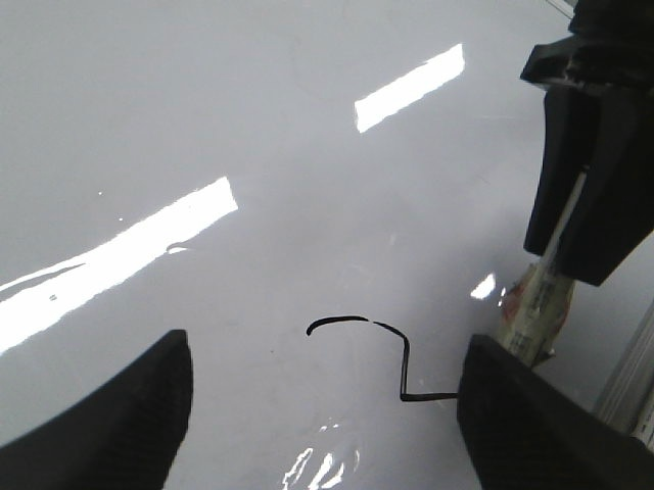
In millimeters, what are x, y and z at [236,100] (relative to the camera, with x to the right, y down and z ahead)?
(-54, -74, 299)

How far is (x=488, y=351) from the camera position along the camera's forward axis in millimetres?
103

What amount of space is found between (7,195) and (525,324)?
229mm

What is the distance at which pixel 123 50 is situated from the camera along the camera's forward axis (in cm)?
29.0

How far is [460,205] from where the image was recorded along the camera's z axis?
0.31 metres

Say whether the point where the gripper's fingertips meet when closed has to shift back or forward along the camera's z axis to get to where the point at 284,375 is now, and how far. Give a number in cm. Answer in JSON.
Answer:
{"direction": "forward", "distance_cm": 10.6}

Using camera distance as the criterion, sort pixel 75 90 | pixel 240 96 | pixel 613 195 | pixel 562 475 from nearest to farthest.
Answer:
pixel 562 475
pixel 613 195
pixel 75 90
pixel 240 96

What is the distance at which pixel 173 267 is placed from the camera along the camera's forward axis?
9.14 inches

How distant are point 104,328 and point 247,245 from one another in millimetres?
74

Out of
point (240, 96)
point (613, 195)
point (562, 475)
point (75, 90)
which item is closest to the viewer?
point (562, 475)

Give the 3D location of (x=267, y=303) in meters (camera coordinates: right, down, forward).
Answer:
(-0.028, 0.037, 0.237)

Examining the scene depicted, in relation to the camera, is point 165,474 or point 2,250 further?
point 2,250

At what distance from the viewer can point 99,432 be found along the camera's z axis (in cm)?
7.2

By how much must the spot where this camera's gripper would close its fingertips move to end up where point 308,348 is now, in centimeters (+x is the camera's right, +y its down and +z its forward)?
(-0.9, 2.4, 11.6)

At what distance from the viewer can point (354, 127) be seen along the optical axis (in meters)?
0.32

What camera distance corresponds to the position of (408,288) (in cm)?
26.8

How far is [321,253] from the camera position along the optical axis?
0.859 feet

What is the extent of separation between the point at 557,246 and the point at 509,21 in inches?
12.34

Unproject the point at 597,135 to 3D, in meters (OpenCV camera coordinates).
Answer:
(0.107, -0.036, 0.202)

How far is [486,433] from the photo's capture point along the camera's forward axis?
0.324ft

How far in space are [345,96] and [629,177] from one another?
0.19m

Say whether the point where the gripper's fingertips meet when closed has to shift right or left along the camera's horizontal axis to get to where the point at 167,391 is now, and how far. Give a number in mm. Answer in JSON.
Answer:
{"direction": "left", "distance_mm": 30}

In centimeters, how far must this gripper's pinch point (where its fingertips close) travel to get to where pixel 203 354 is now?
11.5

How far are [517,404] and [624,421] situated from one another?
0.24m

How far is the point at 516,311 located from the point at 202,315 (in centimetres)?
13.6

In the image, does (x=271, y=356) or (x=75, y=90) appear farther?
(x=75, y=90)
